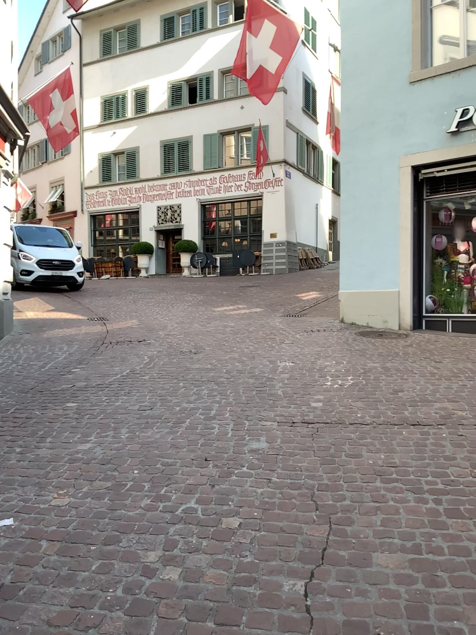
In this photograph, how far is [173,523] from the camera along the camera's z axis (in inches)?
99.6

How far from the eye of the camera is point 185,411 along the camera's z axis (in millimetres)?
4223

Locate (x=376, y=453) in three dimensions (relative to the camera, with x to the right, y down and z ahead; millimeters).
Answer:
(834, 836, 3195)

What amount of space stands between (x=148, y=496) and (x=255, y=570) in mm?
861

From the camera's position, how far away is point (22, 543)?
2.44 meters

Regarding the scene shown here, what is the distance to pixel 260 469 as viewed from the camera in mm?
3090

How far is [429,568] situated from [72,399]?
11.2ft

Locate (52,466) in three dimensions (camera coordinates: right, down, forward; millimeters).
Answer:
(-1151, 927, 3252)

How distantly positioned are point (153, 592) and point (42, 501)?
1.05 meters

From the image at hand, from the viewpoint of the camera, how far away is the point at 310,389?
4.65 meters

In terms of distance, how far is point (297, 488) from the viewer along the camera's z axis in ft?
9.26

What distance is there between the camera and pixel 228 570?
2158 millimetres

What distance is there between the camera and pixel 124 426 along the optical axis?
392cm

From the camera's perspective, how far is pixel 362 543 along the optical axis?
2.31 meters

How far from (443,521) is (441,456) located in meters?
0.73

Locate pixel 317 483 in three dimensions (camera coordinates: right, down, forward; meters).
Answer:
(0.42, 0.91, 2.87)
